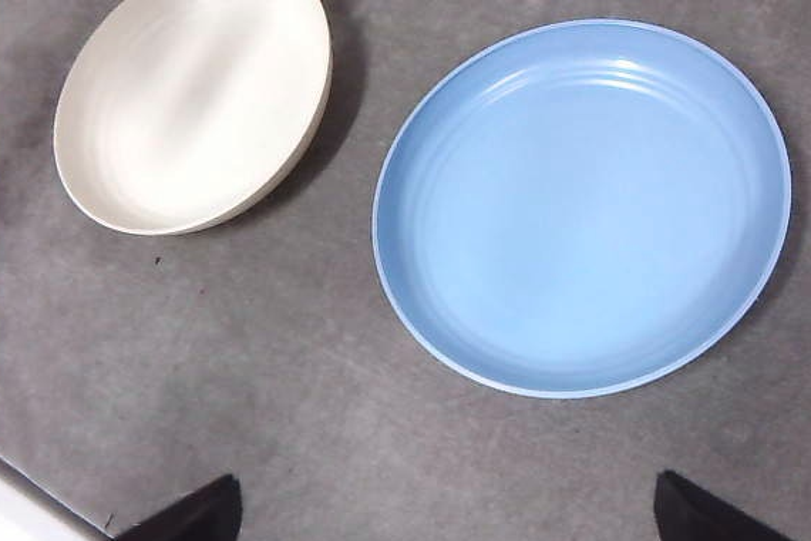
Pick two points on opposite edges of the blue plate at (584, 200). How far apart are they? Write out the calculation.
Actual size ~ 19.9 cm
Edges: (374, 208), (788, 208)
Size in the image = 788 - 374 = 414 px
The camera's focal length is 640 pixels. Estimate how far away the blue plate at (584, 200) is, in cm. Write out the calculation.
Distance from the camera = focal length * actual size / size in the image = 640 * 19.9 / 414 = 30.8 cm
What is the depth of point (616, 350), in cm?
30.7
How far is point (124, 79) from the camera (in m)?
0.461
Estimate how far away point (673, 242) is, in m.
0.315
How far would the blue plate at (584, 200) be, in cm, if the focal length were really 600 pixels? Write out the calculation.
Distance from the camera = focal length * actual size / size in the image = 600 * 19.9 / 414 = 28.8 cm
